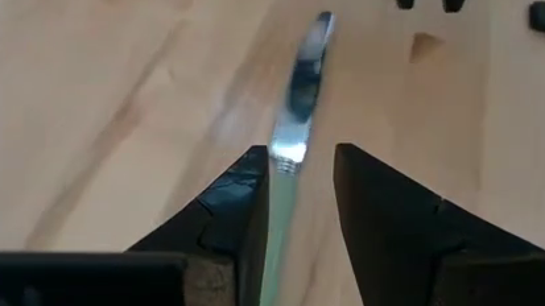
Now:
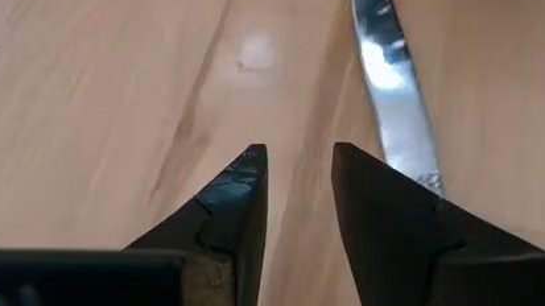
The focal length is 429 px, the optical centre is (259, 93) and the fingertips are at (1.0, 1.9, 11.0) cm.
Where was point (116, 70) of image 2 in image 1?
[79, 69]
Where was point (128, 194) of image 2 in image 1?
[68, 154]
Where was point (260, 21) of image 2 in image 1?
[193, 47]
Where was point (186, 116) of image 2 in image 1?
[124, 105]
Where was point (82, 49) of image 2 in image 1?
[56, 52]
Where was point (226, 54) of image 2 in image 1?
[163, 66]
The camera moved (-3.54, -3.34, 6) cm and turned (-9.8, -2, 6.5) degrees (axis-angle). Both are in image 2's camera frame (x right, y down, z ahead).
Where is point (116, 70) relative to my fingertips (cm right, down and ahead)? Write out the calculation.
Same point in image 1: (79, 69)
Lens distortion: small
Without the rotation = (79, 69) rotated by (9.8, 2, -6.5) degrees = (87, 15)
Disparity in y = 15 - 70 = -55 px
Pixels from centre = 15 - 93 = -78 px
Depth = (focal length * move down - pixels from centre * move ahead) / disparity = (429 * (-3.34) - (-78) * 6) / (-55) = (-1432.86 - (-468)) / (-55) = -964.86 / (-55) = 17.5 cm
Right of the camera = (x - centre x) * depth / focal length = (116 - 259) * 17.5 / 429 = -5.8 cm
Down from the camera = (y - centre y) * depth / focal length = (70 - 93) * 17.5 / 429 = -0.9 cm
Offset = (right, down, depth) - fingertips = (-5.8, -0.9, 17.5) - (1.0, 1.9, 11.0) = (-6.8, -2.8, 6.5) cm
Between the fingers? no
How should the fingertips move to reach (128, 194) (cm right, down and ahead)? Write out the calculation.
Same point in image 1: (68, 154)
Lens distortion: small
Without the rotation = (68, 154) rotated by (9.8, 2, -6.5) degrees = (92, 100)
Disparity in y = 100 - 194 = -94 px
Pixels from centre = 100 - 93 = 7 px
Depth = (focal length * move down - pixels from centre * move ahead) / disparity = (429 * (-3.34) - 7 * 6) / (-94) = (-1432.86 - 42) / (-94) = -1474.86 / (-94) = 15.7 cm
Right of the camera = (x - centre x) * depth / focal length = (128 - 259) * 15.7 / 429 = -4.8 cm
Down from the camera = (y - centre y) * depth / focal length = (194 - 93) * 15.7 / 429 = 3.7 cm
Offset = (right, down, depth) - fingertips = (-4.8, 3.7, 15.7) - (1.0, 1.9, 11.0) = (-5.8, 1.8, 4.7) cm
Between the fingers? no
